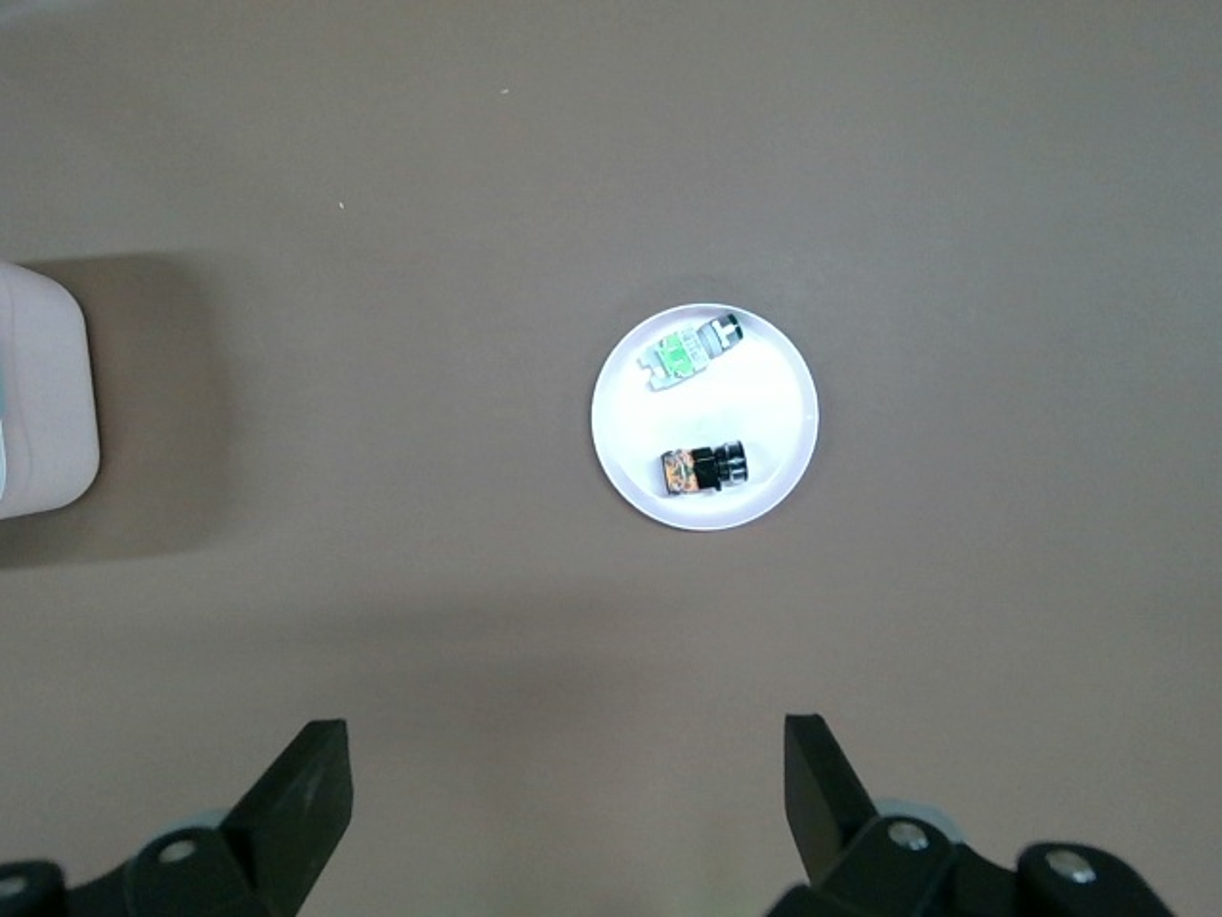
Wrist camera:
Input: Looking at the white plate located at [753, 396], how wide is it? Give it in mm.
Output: Approximately 184 millimetres
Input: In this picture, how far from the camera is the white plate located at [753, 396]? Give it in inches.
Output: Approximately 24.1 inches
